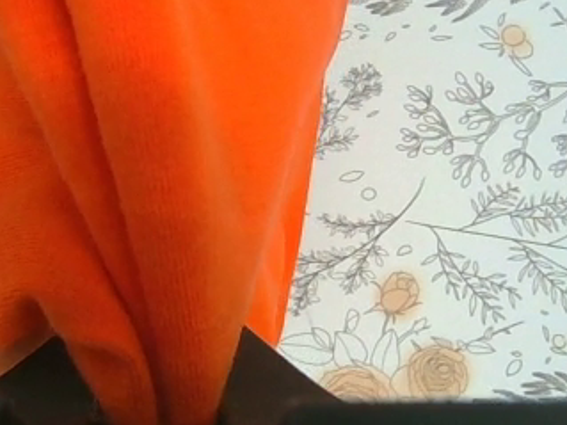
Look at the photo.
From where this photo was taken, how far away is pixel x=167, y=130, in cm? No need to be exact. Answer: 8 cm
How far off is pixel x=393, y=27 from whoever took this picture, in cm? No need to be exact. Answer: 34 cm
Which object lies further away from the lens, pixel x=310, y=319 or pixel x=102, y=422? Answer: Pixel x=310, y=319
